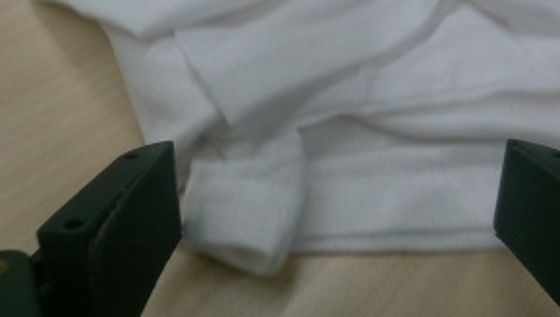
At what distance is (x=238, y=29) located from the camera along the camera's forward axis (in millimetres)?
119

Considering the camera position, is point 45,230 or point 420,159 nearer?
point 45,230

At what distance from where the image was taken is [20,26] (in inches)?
6.51

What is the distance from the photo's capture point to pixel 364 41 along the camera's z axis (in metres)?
0.118

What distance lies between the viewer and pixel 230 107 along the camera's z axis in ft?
0.321

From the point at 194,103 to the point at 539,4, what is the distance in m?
0.111

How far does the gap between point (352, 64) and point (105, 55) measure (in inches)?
3.76

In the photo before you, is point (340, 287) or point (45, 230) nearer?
point (45, 230)

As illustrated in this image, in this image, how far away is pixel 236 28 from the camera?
0.393 ft

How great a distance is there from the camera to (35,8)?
0.560ft

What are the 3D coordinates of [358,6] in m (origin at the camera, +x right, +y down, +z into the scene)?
(0.025, -0.048, 0.130)

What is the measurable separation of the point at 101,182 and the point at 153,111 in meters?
0.036

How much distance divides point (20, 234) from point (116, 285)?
67 mm

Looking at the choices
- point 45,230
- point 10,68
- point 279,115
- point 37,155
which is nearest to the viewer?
point 45,230

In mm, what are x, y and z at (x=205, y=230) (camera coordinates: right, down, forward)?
(-16, 16, 93)

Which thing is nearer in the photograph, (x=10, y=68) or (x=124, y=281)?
(x=124, y=281)

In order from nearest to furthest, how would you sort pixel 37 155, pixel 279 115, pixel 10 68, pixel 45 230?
pixel 45 230, pixel 279 115, pixel 37 155, pixel 10 68

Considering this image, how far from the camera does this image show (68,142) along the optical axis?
0.135 meters

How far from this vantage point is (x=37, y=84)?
0.149 meters

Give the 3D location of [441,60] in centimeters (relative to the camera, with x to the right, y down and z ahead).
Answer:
(4.8, -2.9, 12.2)

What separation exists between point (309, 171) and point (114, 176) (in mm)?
47

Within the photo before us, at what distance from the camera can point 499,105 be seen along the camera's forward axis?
0.112 meters

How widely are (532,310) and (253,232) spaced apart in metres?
0.073
